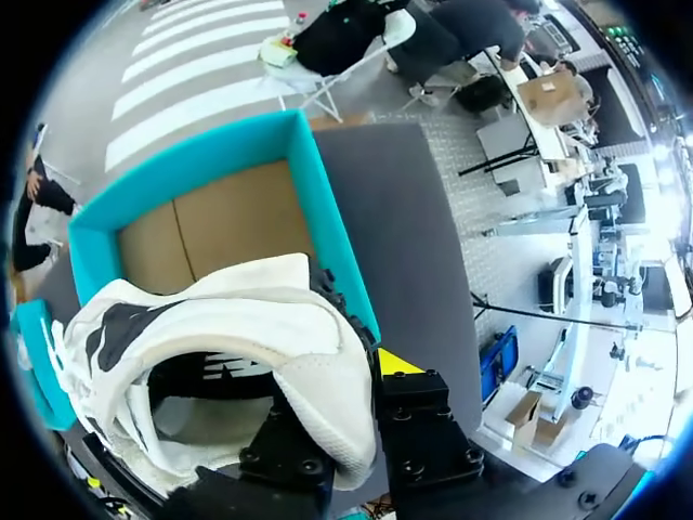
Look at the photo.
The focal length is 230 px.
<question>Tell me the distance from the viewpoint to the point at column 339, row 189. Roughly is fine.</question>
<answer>39 centimetres</answer>
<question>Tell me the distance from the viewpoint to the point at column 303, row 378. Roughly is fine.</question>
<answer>6 centimetres</answer>
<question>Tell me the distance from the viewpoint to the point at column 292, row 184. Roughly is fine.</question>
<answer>35 centimetres</answer>
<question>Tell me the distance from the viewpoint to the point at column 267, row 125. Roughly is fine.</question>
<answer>22 centimetres</answer>
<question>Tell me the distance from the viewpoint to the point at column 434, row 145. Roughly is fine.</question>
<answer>143 centimetres</answer>
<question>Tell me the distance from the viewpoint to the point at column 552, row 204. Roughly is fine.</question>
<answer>228 centimetres</answer>
